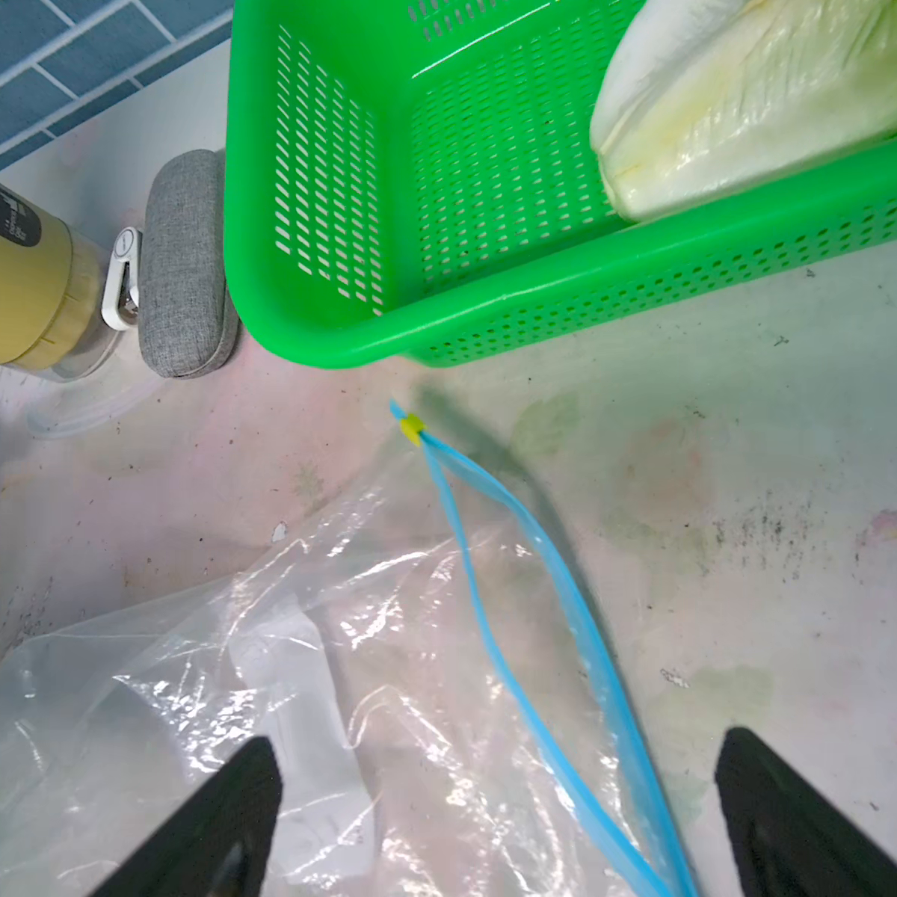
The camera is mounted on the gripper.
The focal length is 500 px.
Fingertips to the grey case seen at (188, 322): how far?
1) 33.3cm 2) 16.1cm
=> 1
Right or left: which way to slide the gripper toward the cabbage seen at (806, 79)?
1) right 2) left
=> 1
Distance the end effector must still advance to draw even with the cabbage seen at (806, 79)?
1) 12.8cm 2) 4.9cm 3) 8.0cm
=> 1
